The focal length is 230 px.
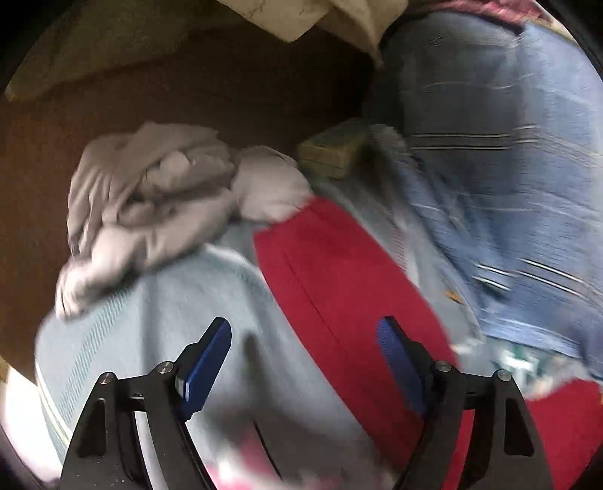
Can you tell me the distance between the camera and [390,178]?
0.255 metres

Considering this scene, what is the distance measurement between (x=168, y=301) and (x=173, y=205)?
0.094m

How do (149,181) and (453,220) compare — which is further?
(453,220)

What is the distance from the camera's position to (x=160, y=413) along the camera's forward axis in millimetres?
45

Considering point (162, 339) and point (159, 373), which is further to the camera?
point (162, 339)

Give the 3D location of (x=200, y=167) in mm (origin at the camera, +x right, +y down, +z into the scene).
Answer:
(-100, -84, 199)

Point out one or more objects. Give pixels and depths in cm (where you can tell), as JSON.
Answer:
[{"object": "pale bedsheet", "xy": [158, 313], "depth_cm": 16.2}, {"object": "crumpled grey cloth", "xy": [158, 204], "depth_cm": 19.3}, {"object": "blue plaid pillow", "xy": [509, 158]}, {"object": "small greenish block", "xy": [332, 151], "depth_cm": 27.9}, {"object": "red sleeve", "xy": [332, 271]}]

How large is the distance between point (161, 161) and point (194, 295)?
0.446 ft

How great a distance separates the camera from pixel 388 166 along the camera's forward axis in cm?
25.1

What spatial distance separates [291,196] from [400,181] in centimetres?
12.7

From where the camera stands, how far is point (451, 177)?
0.827 feet

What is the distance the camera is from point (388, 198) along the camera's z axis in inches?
10.20

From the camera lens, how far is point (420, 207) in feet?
0.794

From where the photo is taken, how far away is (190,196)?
210 mm

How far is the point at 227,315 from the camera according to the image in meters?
0.177

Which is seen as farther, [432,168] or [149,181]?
[432,168]

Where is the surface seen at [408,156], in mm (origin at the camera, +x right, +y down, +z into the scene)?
(128, -119, 246)

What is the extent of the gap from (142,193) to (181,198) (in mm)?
42
